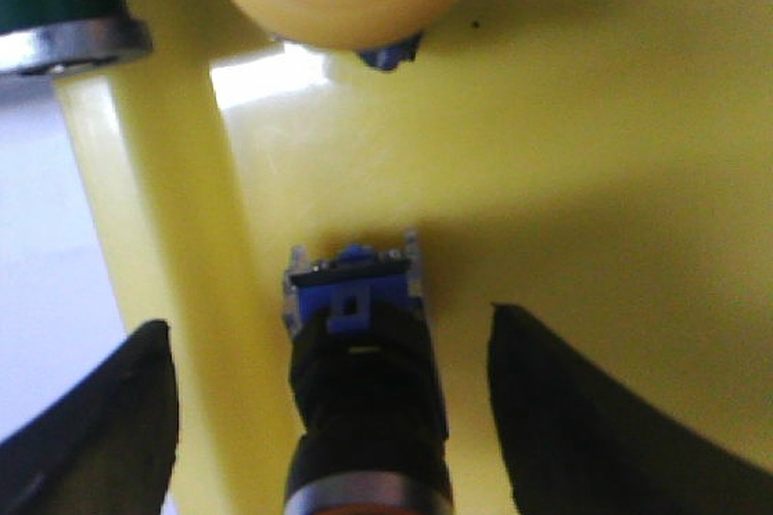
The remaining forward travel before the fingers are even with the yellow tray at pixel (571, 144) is 6 cm.
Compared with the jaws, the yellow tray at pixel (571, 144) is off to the right.
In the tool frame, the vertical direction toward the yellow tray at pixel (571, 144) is up.
